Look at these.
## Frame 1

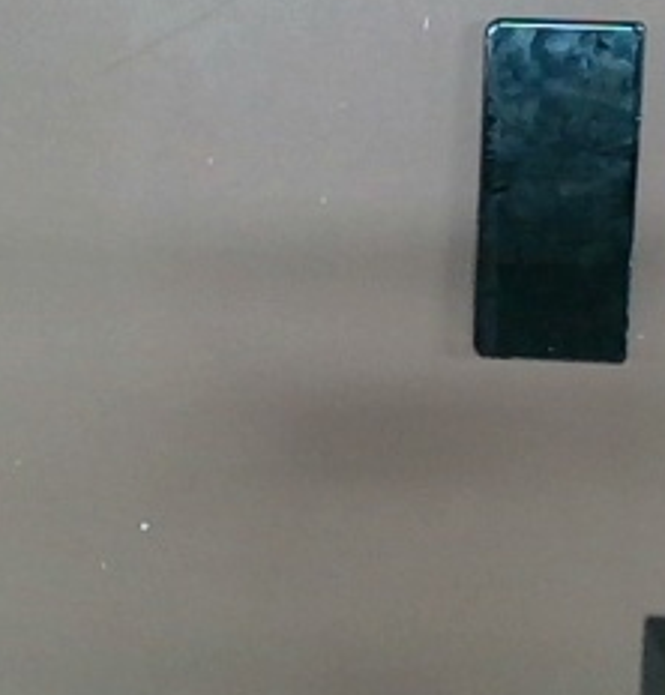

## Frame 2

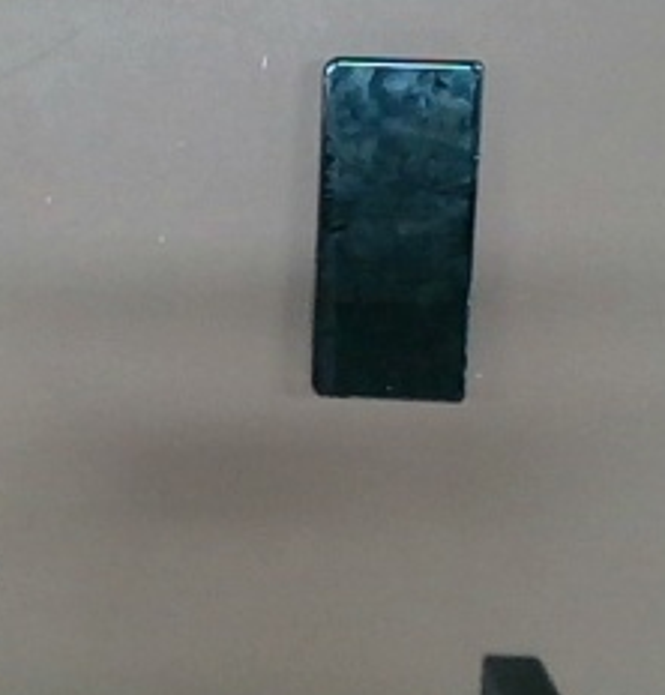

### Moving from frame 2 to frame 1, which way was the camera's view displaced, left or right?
left

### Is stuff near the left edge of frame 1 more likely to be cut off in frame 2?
yes

